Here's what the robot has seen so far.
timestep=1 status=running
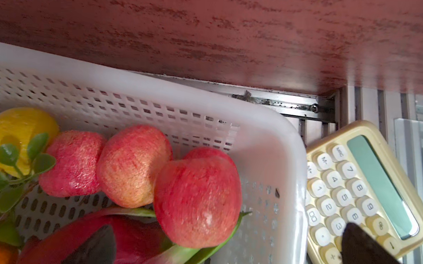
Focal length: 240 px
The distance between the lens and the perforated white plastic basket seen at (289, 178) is 164mm.
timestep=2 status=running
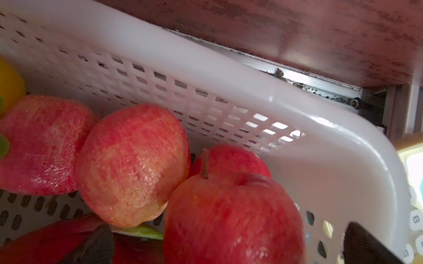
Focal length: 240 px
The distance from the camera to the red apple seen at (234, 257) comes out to 86mm.
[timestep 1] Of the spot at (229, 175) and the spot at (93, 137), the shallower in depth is the spot at (229, 175).
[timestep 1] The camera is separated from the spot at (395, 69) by 223mm.
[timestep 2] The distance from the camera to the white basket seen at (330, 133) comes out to 105mm.
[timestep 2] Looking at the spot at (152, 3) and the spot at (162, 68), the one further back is the spot at (152, 3).
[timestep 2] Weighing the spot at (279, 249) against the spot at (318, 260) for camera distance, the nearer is the spot at (279, 249).
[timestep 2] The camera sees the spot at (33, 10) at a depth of 94mm.
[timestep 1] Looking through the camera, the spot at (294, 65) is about 247mm away.
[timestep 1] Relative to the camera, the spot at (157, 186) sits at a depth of 163mm.
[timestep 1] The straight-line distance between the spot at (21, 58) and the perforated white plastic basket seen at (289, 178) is 206mm.
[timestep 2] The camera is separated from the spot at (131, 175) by 116mm.
